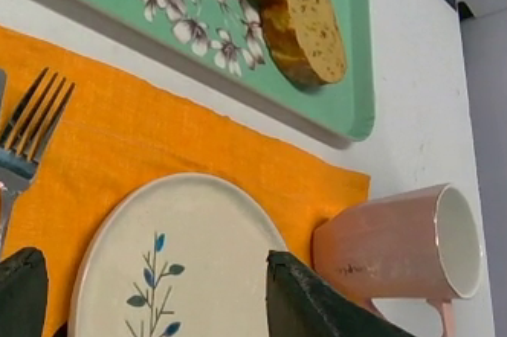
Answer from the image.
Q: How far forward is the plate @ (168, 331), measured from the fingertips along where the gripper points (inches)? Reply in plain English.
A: 3.3 inches in the pointing direction.
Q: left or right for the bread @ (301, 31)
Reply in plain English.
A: The bread @ (301, 31)? right.
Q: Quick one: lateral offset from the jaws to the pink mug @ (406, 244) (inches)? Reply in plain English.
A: About 6.6 inches to the right, I think.
